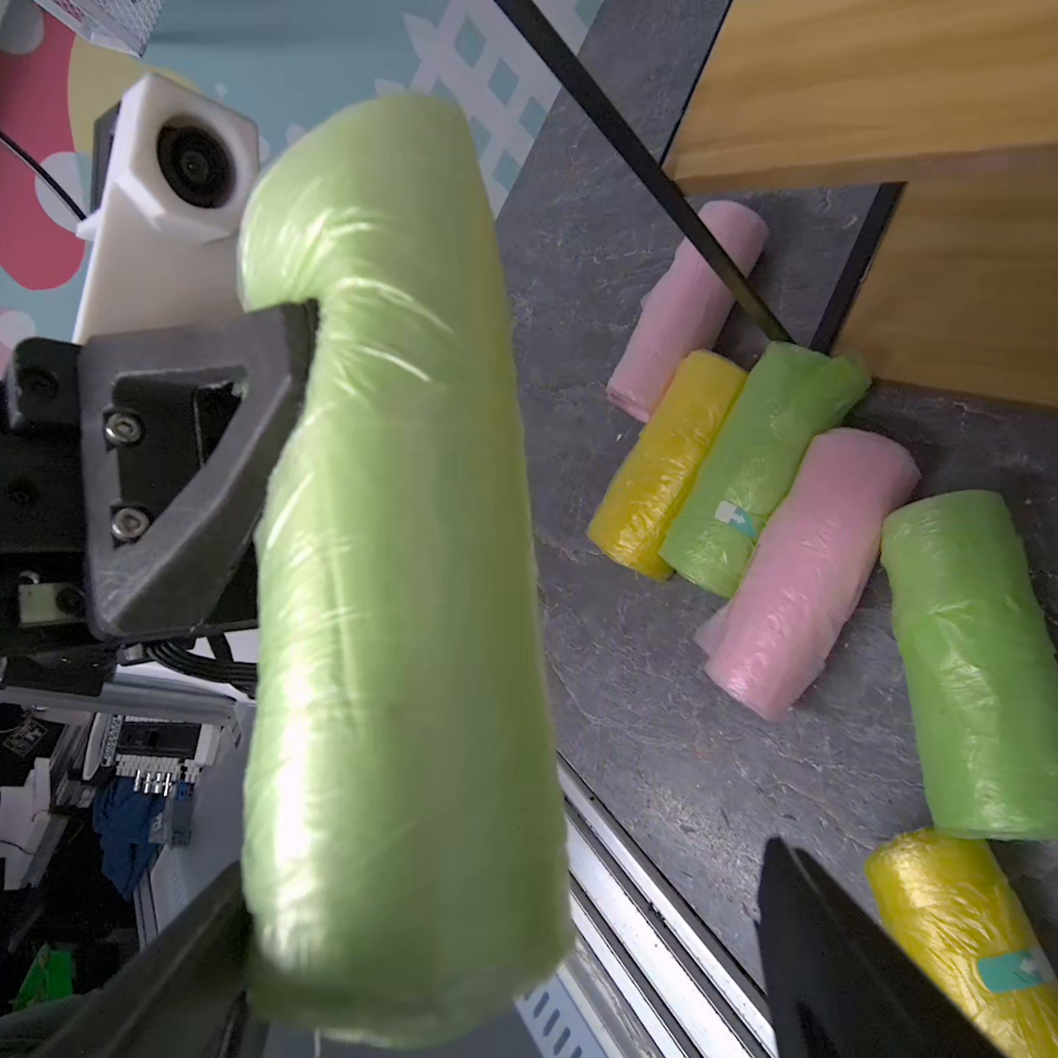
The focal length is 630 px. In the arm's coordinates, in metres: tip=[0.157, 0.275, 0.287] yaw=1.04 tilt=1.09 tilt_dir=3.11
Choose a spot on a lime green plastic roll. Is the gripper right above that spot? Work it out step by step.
Lime green plastic roll: at (403, 803)
Spot straight below the gripper: (515, 908)
Gap right in the image ≈ 0.008 m (measured parallel to the ground, though from here the point appears left of the landing spot)
Gap up in the image ≈ 0.012 m
Image right, in the arm's axes = (cos(yaw), sin(yaw)) = (cos(1.04), sin(1.04)) = (0.506, 0.862)
Image up, in the arm's axes = (-sin(yaw), cos(yaw)) = (-0.862, 0.506)
Move = gap right * image right + gap up * image up = 0.008 * (0.506, 0.862) + 0.012 * (-0.862, 0.506) = (-0.006, 0.013) m
Goal = tip + move = (0.157, 0.275) + (-0.006, 0.013) = (0.151, 0.288) m
Length of the move = sqrt((-0.006)^2 + 0.013^2) = 0.014 m
Lined up (within 0.02 m)? 0.014 < 0.02, so yes
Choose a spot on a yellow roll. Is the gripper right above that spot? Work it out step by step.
Yellow roll: at (648, 488)
Spot straight below the gripper: (515, 908)
Gap right in the image ≈ -0.101 m (measured parallel to the ground, though from here the point appears right of the landing spot)
Gap up in the image ≈ 0.205 m
Image right, in the arm's axes = (cos(yaw), sin(yaw)) = (cos(1.04), sin(1.04)) = (0.506, 0.862)
Image up, in the arm's axes = (-sin(yaw), cos(yaw)) = (-0.862, 0.506)
Move = gap right * image right + gap up * image up = -0.101 * (0.506, 0.862) + 0.205 * (-0.862, 0.506) = (-0.228, 0.017) m
Goal = tip + move = (0.157, 0.275) + (-0.228, 0.017) = (-0.071, 0.292) m
Length of the move = sqrt((-0.228)^2 + 0.017^2) = 0.229 m
Lined up (within 0.02 m)? 0.229 >= 0.02, so no
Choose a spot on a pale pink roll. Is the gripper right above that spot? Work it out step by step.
Pale pink roll: at (686, 303)
Spot straight below the gripper: (515, 908)
Gap right in the image ≈ -0.059 m (measured parallel to the ground, though from here the point appears right of the landing spot)
Gap up in the image ≈ 0.318 m
Image right, in the arm's axes = (cos(yaw), sin(yaw)) = (cos(1.04), sin(1.04)) = (0.506, 0.862)
Image up, in the arm's axes = (-sin(yaw), cos(yaw)) = (-0.862, 0.506)
Move = gap right * image right + gap up * image up = -0.059 * (0.506, 0.862) + 0.318 * (-0.862, 0.506) = (-0.304, 0.110) m
Goal = tip + move = (0.157, 0.275) + (-0.304, 0.110) = (-0.147, 0.385) m
Length of the move = sqrt((-0.304)^2 + 0.110^2) = 0.323 m
Lined up (within 0.02 m)? 0.323 >= 0.02, so no
